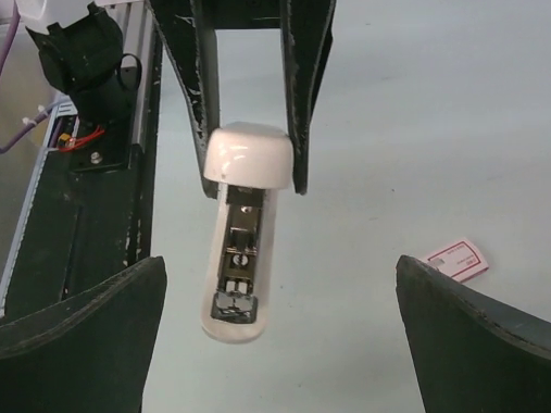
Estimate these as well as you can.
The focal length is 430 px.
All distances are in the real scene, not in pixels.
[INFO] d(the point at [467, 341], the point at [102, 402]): 8.4 centimetres
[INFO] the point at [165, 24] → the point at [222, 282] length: 9.7 centimetres
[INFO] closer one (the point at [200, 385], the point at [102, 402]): the point at [102, 402]
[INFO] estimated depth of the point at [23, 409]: 6.8 centimetres
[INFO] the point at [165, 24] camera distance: 14.9 centimetres
